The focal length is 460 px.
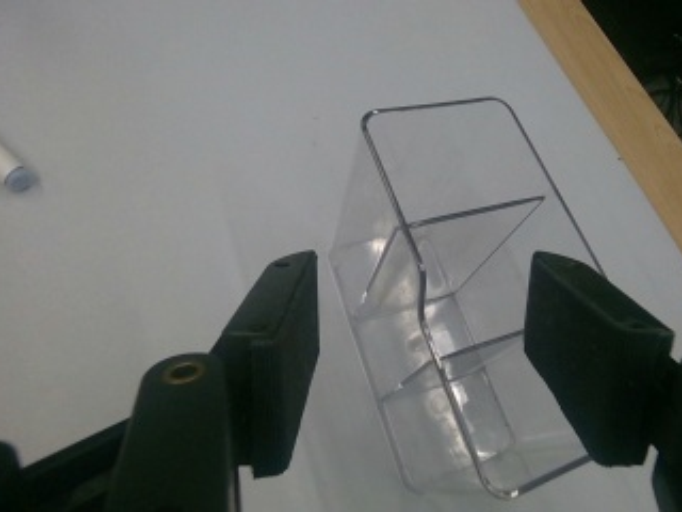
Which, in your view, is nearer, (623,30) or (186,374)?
(186,374)

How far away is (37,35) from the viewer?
277 millimetres

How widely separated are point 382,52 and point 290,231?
0.160 metres

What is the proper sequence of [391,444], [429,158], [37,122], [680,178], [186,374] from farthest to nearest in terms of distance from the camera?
[680,178], [37,122], [391,444], [429,158], [186,374]

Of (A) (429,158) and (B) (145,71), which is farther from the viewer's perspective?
(B) (145,71)

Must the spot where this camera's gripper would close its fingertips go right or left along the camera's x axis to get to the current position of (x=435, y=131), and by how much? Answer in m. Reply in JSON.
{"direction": "right", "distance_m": 0.020}

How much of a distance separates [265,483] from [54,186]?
0.175m

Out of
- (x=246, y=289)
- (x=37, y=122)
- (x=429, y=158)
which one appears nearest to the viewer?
(x=429, y=158)

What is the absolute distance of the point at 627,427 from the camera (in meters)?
0.072

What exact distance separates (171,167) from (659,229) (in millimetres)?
305

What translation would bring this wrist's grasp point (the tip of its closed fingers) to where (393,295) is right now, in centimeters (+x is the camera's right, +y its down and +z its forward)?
(0.3, 0.6, 5.7)

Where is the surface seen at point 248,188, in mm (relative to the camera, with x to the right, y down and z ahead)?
(-50, -37, 257)

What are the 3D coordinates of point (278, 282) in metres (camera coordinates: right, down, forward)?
(-0.012, 0.005, 0.089)

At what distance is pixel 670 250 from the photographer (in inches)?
11.22

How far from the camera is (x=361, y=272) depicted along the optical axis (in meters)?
0.227

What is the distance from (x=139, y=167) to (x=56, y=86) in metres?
0.070

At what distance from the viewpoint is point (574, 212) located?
286 mm

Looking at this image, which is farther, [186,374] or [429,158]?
[429,158]

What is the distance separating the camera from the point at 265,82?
0.293 m

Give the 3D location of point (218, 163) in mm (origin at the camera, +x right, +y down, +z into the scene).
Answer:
(-67, -51, 261)

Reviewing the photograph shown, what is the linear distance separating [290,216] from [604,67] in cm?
31.4

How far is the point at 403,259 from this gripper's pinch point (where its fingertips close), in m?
0.038

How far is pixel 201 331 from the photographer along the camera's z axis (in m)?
0.218

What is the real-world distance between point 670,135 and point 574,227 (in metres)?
0.293

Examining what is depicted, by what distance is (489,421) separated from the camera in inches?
8.69

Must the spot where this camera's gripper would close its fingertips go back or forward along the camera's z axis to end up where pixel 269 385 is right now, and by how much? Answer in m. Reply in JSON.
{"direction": "back", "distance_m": 0.040}

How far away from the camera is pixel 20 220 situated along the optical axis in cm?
22.7
